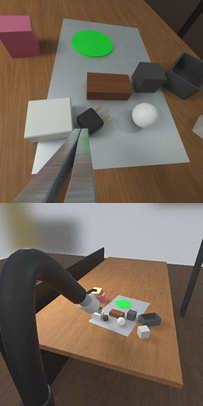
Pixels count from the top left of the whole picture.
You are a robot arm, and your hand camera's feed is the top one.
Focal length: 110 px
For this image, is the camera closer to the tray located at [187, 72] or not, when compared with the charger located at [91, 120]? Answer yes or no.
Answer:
No.
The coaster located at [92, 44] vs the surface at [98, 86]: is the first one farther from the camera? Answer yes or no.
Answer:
Yes.
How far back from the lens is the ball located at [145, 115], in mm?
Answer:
162
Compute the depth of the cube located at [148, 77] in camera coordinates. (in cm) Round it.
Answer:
19
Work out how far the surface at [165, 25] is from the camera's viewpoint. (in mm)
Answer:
396
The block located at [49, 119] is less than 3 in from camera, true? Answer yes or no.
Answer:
No.
